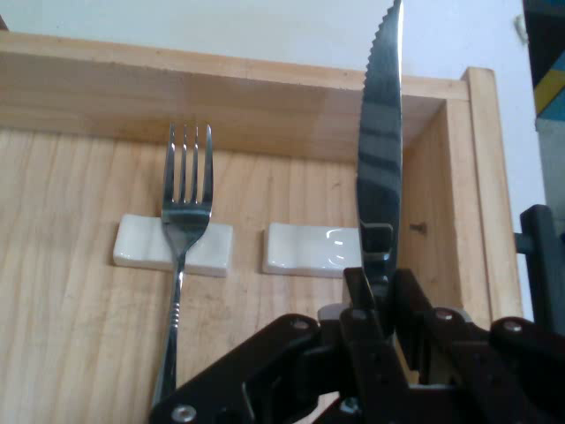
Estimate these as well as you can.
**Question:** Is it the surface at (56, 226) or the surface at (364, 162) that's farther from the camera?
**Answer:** The surface at (56, 226).

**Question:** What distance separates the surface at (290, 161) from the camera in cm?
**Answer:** Roughly 40.6 centimeters.

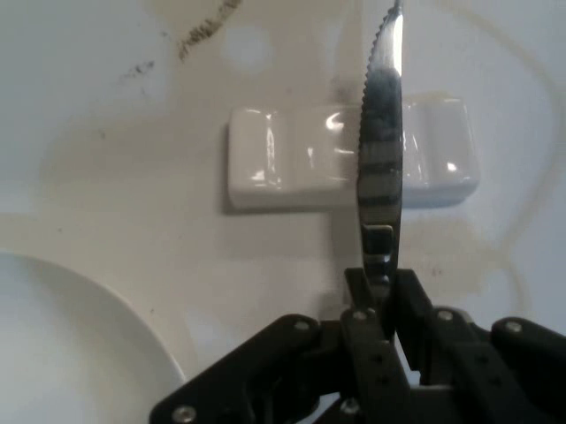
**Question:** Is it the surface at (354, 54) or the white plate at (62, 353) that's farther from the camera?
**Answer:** The surface at (354, 54).

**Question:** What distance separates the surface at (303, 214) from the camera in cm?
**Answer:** Roughly 21.9 centimeters.

